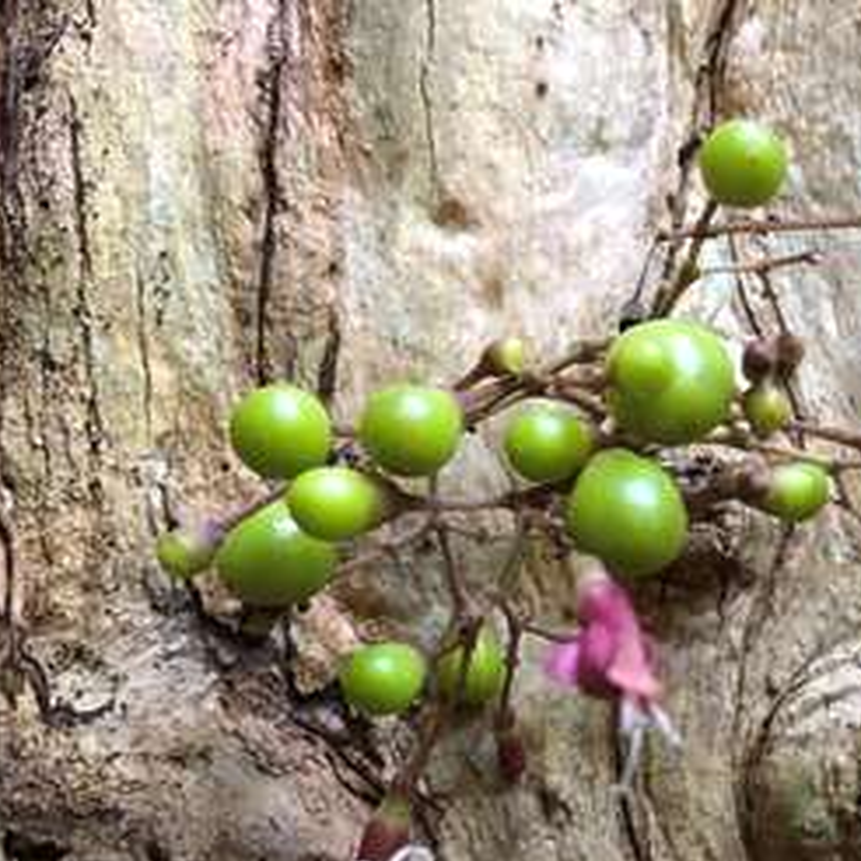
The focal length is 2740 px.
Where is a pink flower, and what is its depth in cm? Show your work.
Position in the image: (614, 663)
Edges: (586, 575), (635, 771)
Apparent span = sqrt((635 - 586)^2 + (771 - 575)^2) = 202 px
True span ≈ 2.1 cm
Depth = focal length * true span / apparent span = 2740 * 2.1 / 202 = 28.5 cm
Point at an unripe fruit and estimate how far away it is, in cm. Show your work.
Position in the image: (628, 512)
Edges: (589, 463), (666, 565)
Apparent span = sqrt((666 - 589)^2 + (565 - 463)^2) = 128 px
True span ≈ 1.3 cm
Depth = focal length * true span / apparent span = 2740 * 1.3 / 128 = 27.8 cm
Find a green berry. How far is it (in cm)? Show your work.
Position in the image: (670, 379)
Edges: (610, 358), (729, 400)
Apparent span = sqrt((729 - 610)^2 + (400 - 358)^2) = 126 px
True span ≈ 1.3 cm
Depth = focal length * true span / apparent span = 2740 * 1.3 / 126 = 28.3 cm
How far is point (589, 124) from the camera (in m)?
0.36
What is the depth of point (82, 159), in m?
0.35
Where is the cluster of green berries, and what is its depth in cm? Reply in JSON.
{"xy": [551, 456], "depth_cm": 29.0}
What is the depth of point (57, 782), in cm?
31.8
